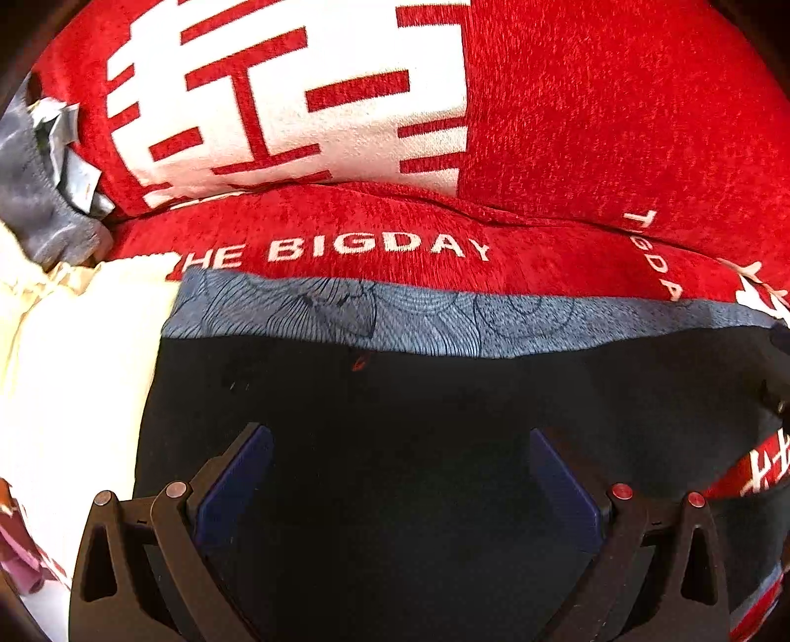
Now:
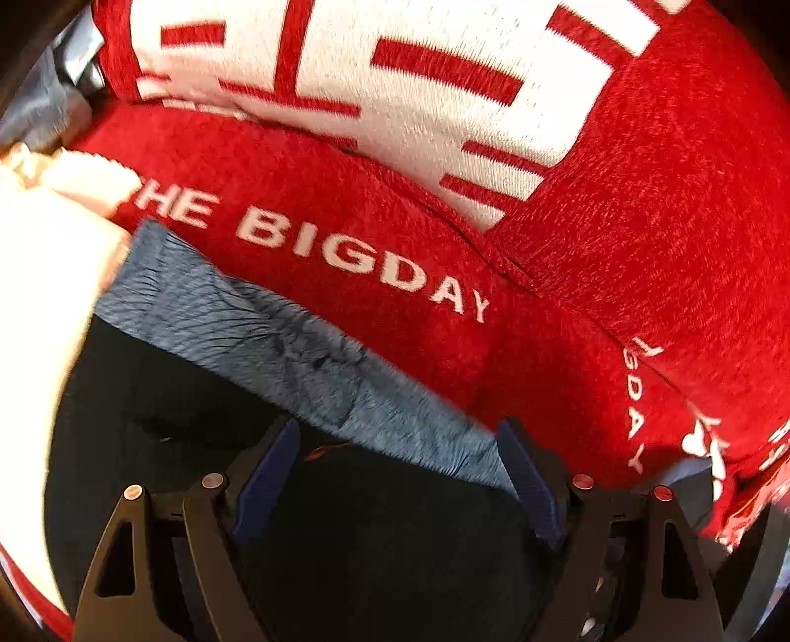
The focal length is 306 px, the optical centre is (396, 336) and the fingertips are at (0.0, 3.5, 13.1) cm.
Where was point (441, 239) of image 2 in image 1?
[425, 213]
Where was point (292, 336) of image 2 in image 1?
[318, 291]
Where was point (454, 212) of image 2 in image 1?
[424, 190]
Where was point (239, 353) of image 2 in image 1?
[279, 316]
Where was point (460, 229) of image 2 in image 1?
[436, 200]
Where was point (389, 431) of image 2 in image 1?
[410, 332]
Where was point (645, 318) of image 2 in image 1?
[617, 189]
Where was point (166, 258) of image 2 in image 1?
[209, 283]
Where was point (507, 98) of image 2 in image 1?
[404, 86]
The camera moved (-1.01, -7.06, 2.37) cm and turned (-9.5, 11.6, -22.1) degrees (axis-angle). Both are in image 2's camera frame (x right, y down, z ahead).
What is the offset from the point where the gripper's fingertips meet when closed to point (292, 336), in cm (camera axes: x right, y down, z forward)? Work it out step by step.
In image 1: (318, 291)
Lens distortion: small
Without the rotation = (318, 291) rotated by (9.5, -11.6, 22.1) degrees = (280, 191)
Parallax in y = 191 - 336 = -145 px
Pixels from centre = 191 - 336 = -145 px
Depth = (focal length * move down - pixels from centre * move ahead) / parallax = (306 * (-7.06) - (-145) * 2.37) / (-145) = (-2160.36 - (-343.65)) / (-145) = -1816.71 / (-145) = 12.5 cm
Right of the camera: about -4.5 cm
Down from the camera: about 0.0 cm
Offset = (right, down, depth) - fingertips = (-4.5, 0.0, 12.5) - (0.0, 3.5, 13.1) = (-4.5, -3.5, -0.6) cm
Would the fingertips close on that exact spot? no
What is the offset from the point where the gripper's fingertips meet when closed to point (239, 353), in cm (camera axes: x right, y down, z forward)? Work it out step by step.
In image 1: (279, 316)
Lens distortion: small
Without the rotation = (279, 316) rotated by (9.5, -11.6, 22.1) degrees = (226, 198)
Parallax in y = 198 - 353 = -155 px
Pixels from centre = 198 - 336 = -138 px
Depth = (focal length * move down - pixels from centre * move ahead) / parallax = (306 * (-7.06) - (-138) * 2.37) / (-155) = (-2160.36 - (-327.06)) / (-155) = -1833.3 / (-155) = 11.8 cm
Right of the camera: about -6.7 cm
Down from the camera: about 0.7 cm
Offset = (right, down, depth) - fingertips = (-6.7, 0.7, 11.8) - (0.0, 3.5, 13.1) = (-6.7, -2.8, -1.3) cm
Would the fingertips close on that exact spot? no
